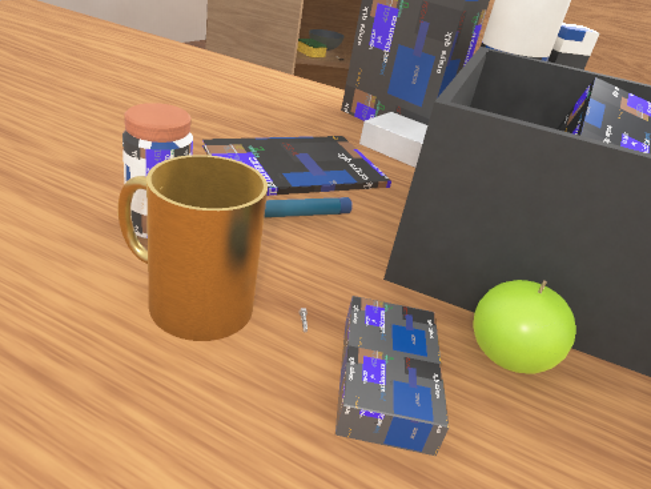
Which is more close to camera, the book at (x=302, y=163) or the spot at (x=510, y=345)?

spot at (x=510, y=345)

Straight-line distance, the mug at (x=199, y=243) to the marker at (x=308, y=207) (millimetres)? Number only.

233

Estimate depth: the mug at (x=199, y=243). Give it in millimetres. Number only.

349

